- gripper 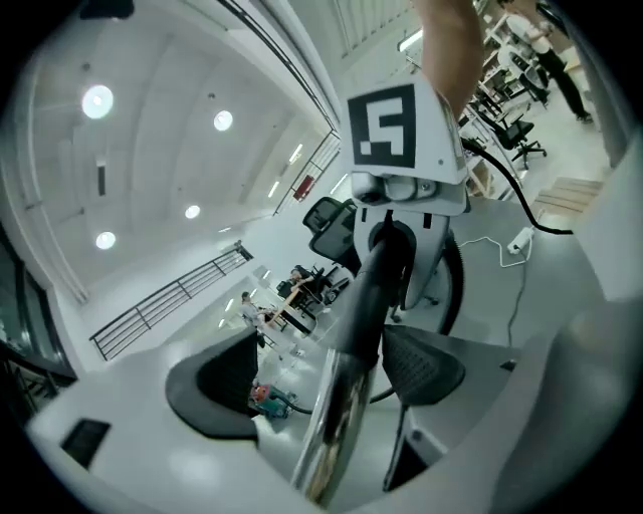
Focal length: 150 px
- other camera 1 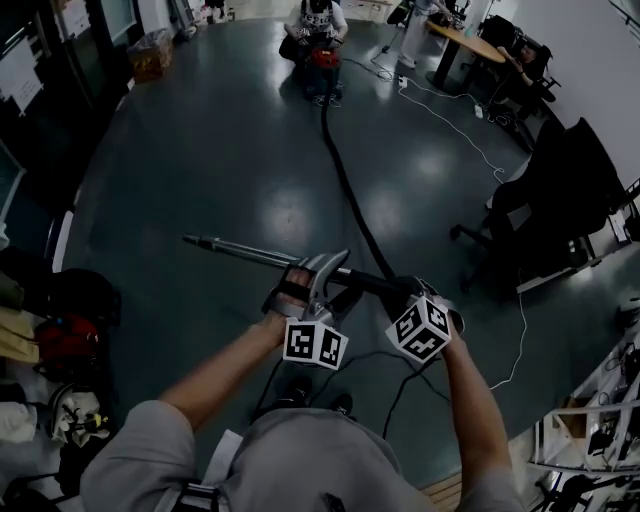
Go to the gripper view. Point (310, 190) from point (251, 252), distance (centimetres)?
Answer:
It's about 370 cm.
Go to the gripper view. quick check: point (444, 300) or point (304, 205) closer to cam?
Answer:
Closer: point (444, 300)
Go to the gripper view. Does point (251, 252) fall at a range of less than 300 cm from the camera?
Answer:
no
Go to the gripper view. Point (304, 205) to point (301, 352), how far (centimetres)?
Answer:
Just about 425 cm.
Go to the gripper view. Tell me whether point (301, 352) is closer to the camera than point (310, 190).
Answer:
yes
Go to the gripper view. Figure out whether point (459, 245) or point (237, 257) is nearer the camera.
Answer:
Looks like point (459, 245).
